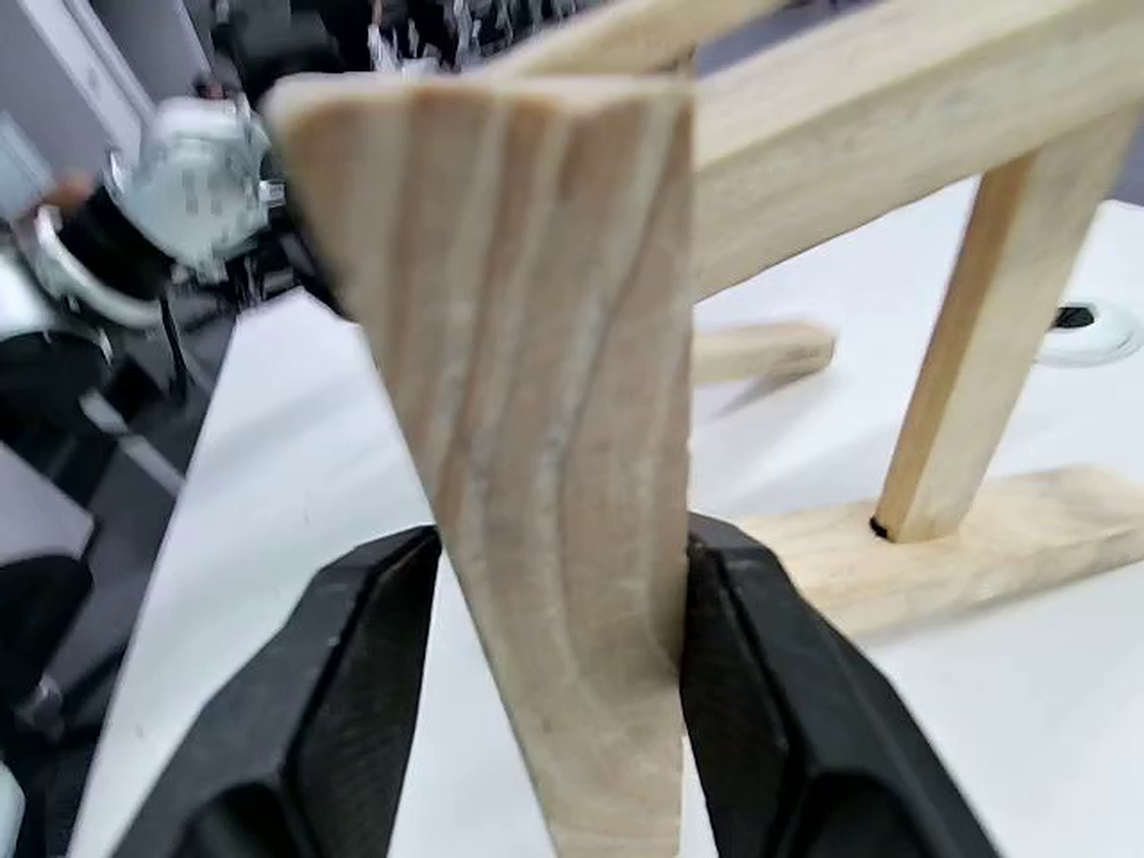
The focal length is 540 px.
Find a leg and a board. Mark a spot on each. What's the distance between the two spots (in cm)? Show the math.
Leg: at (984, 338), depth: about 13.9 cm
Board: at (517, 392), depth: about 6.4 cm
Gap in the image plane: about 11.6 cm
Depth gap = 13.9 - 6.4 = 7.5 cm
Straight-line distance = sqrt(gap in the image plane^2 + depth gap^2) = sqrt(11.6^2 + 7.5^2) = 13.8 cm
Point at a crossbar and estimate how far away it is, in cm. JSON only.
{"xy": [894, 126], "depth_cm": 9.1}
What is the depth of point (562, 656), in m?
0.080
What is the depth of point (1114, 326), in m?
0.252
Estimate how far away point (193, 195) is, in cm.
27.6
